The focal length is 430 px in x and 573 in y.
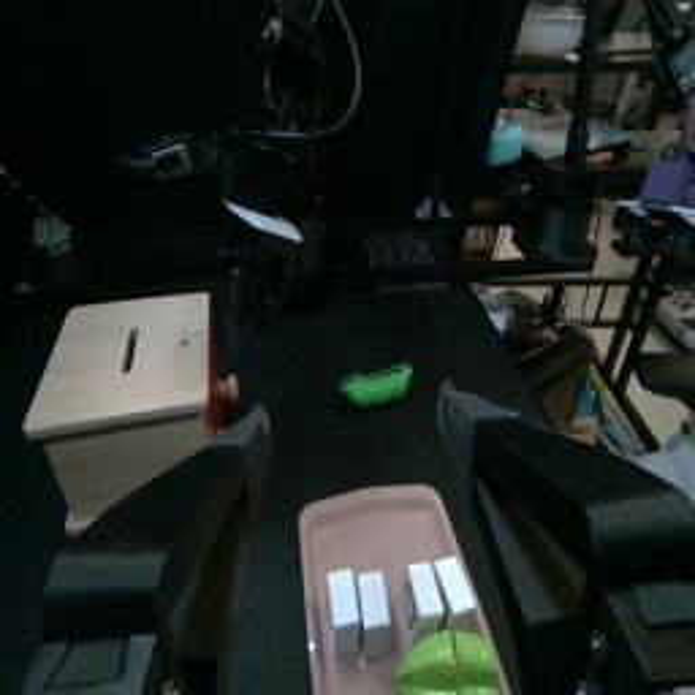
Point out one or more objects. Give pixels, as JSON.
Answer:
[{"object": "tray", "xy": [381, 533]}]

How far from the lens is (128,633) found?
0.225 feet

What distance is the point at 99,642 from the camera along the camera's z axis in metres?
0.069

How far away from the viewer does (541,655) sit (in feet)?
0.324

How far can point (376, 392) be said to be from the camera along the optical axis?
536 millimetres

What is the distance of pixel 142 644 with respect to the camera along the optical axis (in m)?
0.068

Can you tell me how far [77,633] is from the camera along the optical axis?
68mm
